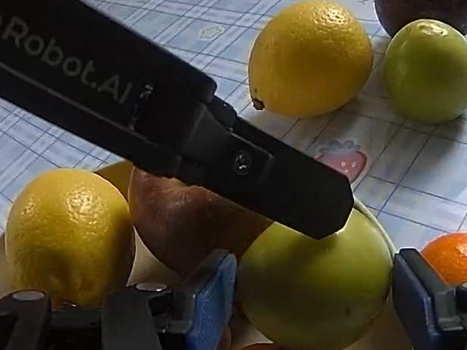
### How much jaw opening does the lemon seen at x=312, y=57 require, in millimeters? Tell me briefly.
The estimated width of the lemon seen at x=312, y=57 is 60 mm.

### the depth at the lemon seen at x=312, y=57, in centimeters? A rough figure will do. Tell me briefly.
Measured from the camera, the lemon seen at x=312, y=57 is 26 cm away.

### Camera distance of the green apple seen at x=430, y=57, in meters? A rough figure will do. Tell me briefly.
From the lens, the green apple seen at x=430, y=57 is about 0.25 m away.

